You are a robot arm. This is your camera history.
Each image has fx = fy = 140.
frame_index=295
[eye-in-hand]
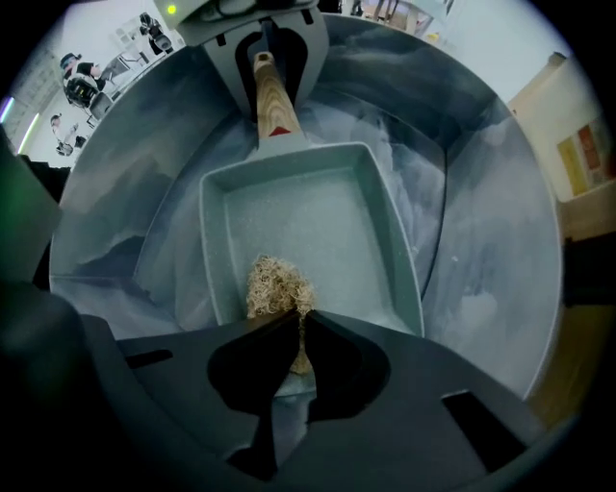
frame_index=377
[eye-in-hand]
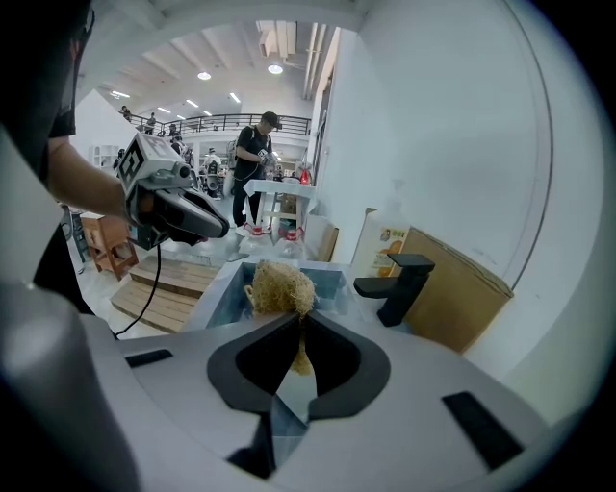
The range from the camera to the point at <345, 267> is 51.1 cm.
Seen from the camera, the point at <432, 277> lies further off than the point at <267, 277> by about 14.5 cm.
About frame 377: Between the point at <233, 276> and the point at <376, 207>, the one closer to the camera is the point at <233, 276>.
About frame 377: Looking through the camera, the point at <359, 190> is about 77.8 cm away.
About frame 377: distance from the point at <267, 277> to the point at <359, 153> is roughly 96.1 cm
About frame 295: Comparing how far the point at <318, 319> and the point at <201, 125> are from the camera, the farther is the point at <201, 125>.
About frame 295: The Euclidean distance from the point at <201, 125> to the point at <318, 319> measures 25.9 cm.
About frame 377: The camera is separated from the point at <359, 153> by 79.2 cm.
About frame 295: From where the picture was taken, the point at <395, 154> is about 16.0 cm away.
